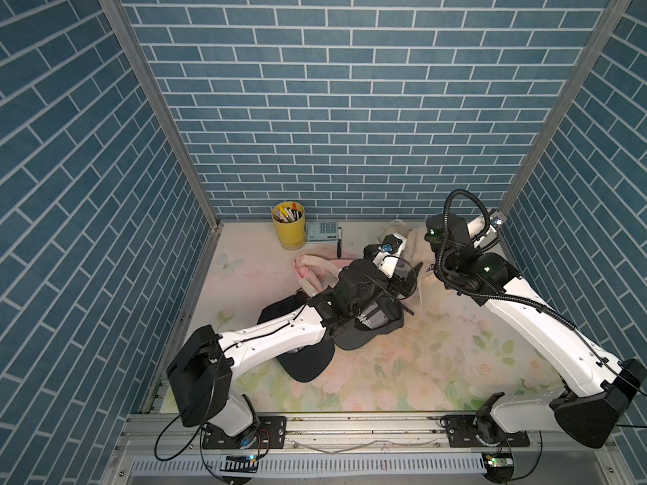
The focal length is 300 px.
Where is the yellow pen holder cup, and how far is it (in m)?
(288, 217), 1.097 m
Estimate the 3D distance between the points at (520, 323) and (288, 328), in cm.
37.7
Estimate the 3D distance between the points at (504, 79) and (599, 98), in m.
0.240
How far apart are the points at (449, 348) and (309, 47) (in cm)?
93.6
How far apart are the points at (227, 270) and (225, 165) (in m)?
0.377
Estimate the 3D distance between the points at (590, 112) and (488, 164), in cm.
31.0
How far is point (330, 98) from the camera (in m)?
0.885
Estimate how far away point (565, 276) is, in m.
0.895
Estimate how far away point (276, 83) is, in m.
0.851
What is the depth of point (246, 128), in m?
0.964
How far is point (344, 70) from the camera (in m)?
0.828
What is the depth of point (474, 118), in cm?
93.8
